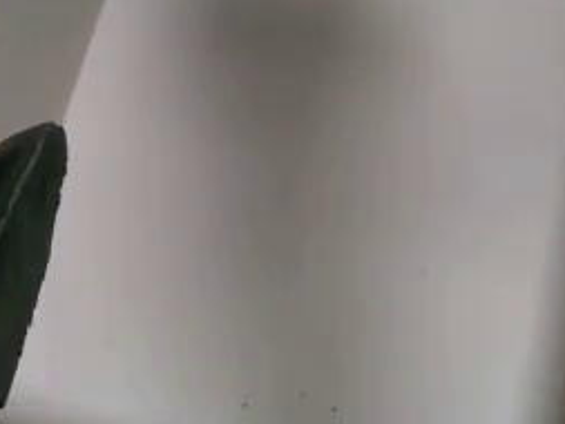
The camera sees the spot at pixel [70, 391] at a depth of 43.6 cm.
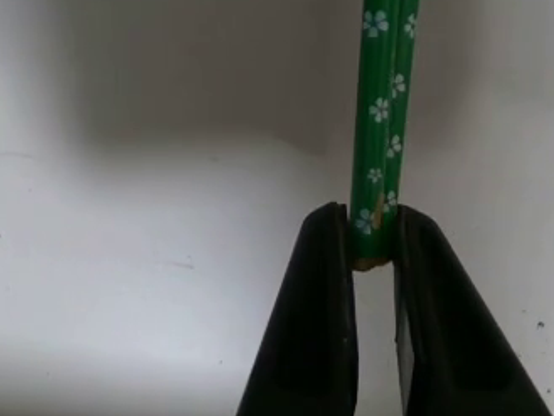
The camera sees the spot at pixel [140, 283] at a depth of 16.0 cm.
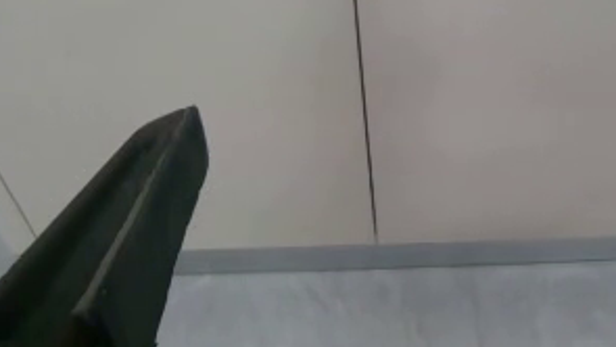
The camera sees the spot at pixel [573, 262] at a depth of 92.1 cm.
